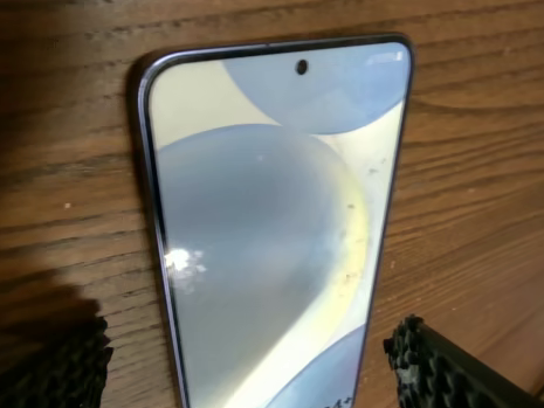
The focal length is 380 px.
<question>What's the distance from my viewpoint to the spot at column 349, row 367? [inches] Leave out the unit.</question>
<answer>6.1</answer>
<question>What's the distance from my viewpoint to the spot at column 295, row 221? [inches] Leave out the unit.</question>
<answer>4.2</answer>
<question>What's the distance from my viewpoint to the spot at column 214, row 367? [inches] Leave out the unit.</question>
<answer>4.4</answer>
